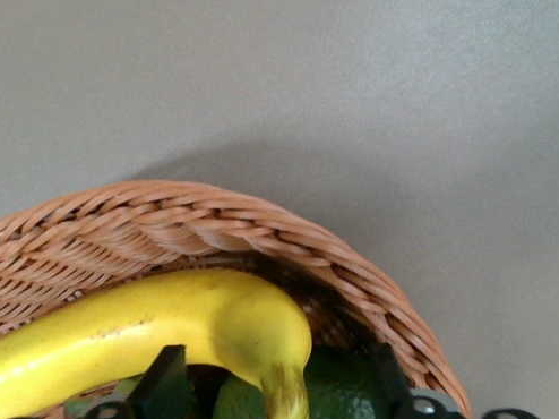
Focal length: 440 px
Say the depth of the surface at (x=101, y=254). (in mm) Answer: ~207 mm.
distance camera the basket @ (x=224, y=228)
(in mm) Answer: ~168 mm.
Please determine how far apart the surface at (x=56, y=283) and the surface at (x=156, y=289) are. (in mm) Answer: ~62 mm.
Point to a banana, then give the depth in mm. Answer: (x=155, y=334), 186 mm
